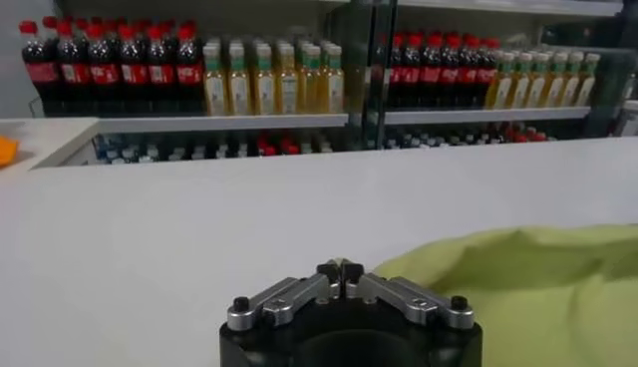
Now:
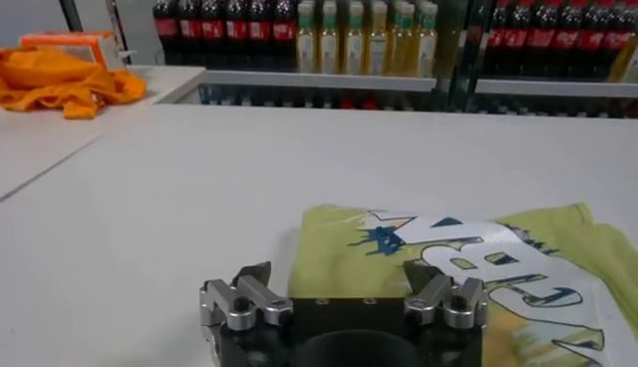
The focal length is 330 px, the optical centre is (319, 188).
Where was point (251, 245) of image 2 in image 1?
[191, 349]
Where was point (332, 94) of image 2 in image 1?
[247, 135]
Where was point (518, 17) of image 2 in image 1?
[411, 57]
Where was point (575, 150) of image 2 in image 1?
[488, 176]
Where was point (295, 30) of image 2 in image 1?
[202, 73]
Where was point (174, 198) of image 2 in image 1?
[74, 300]
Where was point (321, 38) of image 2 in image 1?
[230, 80]
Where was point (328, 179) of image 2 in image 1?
[268, 241]
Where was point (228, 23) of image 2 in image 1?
[124, 67]
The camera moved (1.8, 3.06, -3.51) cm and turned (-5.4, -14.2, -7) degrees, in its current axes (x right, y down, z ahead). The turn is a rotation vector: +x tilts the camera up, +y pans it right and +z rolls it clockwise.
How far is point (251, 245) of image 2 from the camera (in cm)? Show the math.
Same point in image 1: (191, 349)
Lens distortion: small
Corrected for the turn = (191, 349) rotated by (5.4, 14.2, 7) degrees = (267, 293)
Shift in y = 293 - 245 = 48 px
Pixels from centre = 293 - 188 = 105 px
Depth = (focal length * move down - pixels from centre * move ahead) / shift = (330 * 3.06 - 105 * (-3.51)) / 48 = (1009.8 - (-368.55)) / 48 = 1378.35 / 48 = 28.7 cm
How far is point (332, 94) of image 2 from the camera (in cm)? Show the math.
Same point in image 1: (247, 135)
Lens distortion: small
Corrected for the turn = (247, 135) rotated by (5.4, 14.2, 7) degrees = (338, 100)
Shift in x = 338 - 332 = 6 px, too small to triangulate
Estimated depth ≈ 120.5 cm
